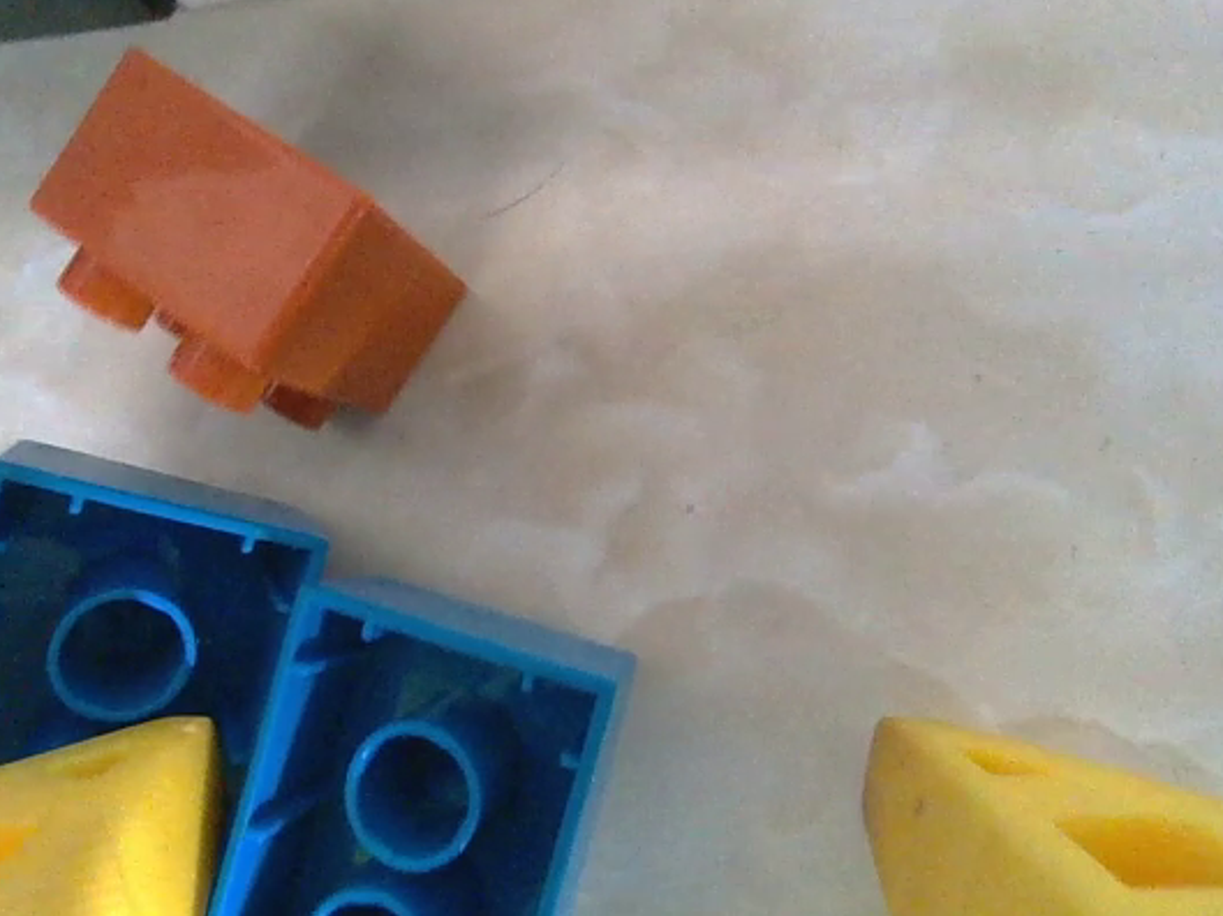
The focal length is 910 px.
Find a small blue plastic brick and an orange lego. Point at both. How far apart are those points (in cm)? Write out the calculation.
Small blue plastic brick: pixel (394, 803), depth ≈ 8.7 cm
Orange lego: pixel (301, 301), depth ≈ 8.2 cm
Offset in the image plane ≈ 4.8 cm
Depth offset = 8.7 - 8.2 = 0.5 cm
Straight-line distance = sqrt(offset in the image plane^2 + depth offset^2) = sqrt(4.8^2 + 0.5^2) = 4.8 cm
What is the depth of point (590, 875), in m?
0.100
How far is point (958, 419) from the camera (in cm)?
9.8
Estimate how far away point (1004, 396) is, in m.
0.098
